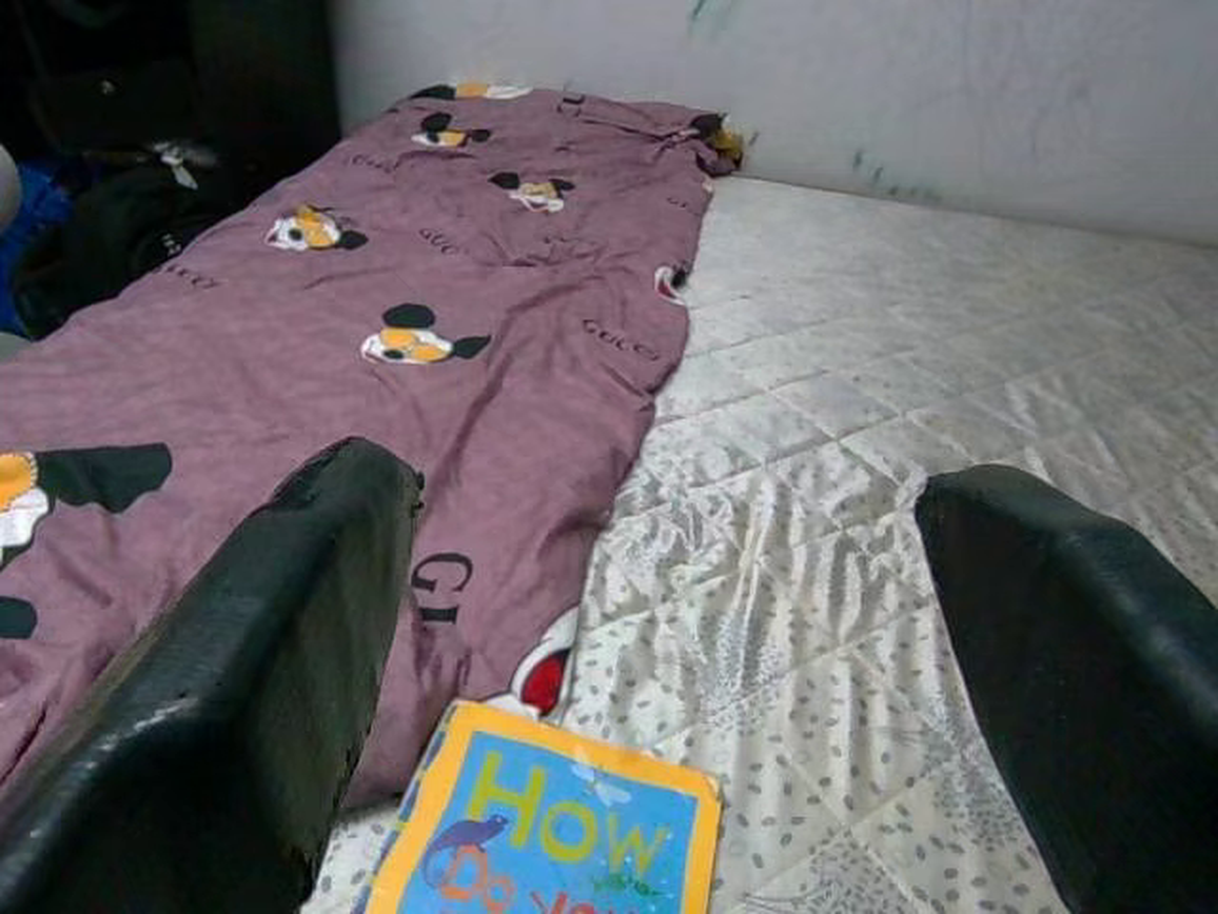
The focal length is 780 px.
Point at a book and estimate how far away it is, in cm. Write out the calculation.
Pixel: (552, 838)
Opposite edges: (402, 808), (720, 808)
Size in the image = 720 - 402 = 318 px
Actual size ≈ 17.1 cm
Depth = focal length · actual size / size in the image = 780 · 17.1 / 318 = 41.9 cm
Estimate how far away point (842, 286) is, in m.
1.017
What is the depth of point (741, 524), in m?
0.628
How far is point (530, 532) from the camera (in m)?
0.559
